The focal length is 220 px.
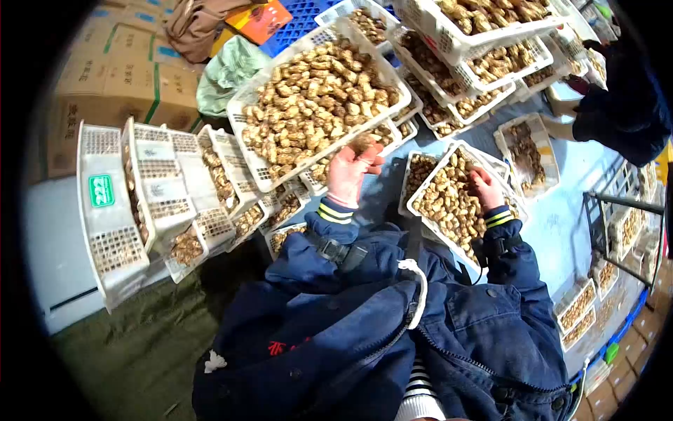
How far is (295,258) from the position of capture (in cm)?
33.3

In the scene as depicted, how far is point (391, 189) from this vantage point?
1.275 metres

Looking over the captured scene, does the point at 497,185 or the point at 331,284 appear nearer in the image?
the point at 331,284

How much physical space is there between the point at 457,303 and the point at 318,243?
236mm

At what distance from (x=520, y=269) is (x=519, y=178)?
1.072m

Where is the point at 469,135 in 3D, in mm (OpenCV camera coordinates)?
(676, -431, 1058)

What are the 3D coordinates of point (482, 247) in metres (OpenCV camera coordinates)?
(0.281, 0.081, 0.402)

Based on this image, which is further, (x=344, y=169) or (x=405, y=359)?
(x=344, y=169)

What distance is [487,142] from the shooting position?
1085 mm

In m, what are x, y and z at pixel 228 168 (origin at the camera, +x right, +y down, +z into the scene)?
(-0.417, -0.143, 0.631)

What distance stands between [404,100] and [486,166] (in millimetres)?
517

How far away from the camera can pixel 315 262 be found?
0.340 metres

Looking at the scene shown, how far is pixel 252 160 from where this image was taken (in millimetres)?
584

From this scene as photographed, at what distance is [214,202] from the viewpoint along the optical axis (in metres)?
0.568

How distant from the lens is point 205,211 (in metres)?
0.528

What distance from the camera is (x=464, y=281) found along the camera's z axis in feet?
1.516

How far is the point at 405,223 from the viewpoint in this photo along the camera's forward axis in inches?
52.98

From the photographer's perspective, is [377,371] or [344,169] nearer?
[377,371]

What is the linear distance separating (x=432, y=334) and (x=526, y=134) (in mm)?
1418

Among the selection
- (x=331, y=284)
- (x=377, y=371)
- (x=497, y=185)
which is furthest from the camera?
(x=497, y=185)

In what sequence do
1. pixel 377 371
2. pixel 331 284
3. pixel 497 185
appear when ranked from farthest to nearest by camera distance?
pixel 497 185
pixel 331 284
pixel 377 371

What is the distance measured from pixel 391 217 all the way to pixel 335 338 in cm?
122.0

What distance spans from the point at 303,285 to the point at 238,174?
52.3 cm
